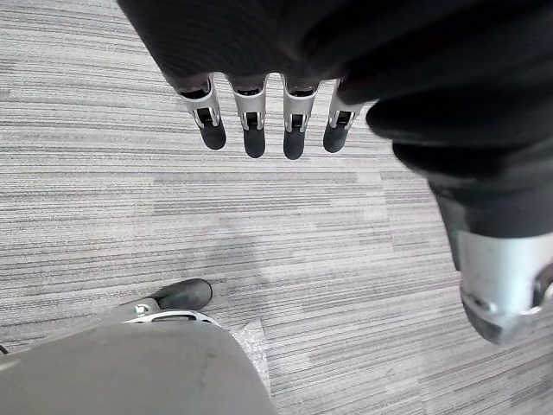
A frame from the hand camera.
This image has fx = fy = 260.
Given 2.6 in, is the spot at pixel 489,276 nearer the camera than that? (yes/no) no
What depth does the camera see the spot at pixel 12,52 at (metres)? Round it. 0.53 m
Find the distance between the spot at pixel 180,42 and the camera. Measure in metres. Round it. 0.07 m
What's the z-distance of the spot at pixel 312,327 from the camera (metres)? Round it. 0.62 m
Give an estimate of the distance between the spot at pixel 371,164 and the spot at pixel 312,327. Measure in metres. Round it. 0.46 m
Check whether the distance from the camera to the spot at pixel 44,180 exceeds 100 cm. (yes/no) no
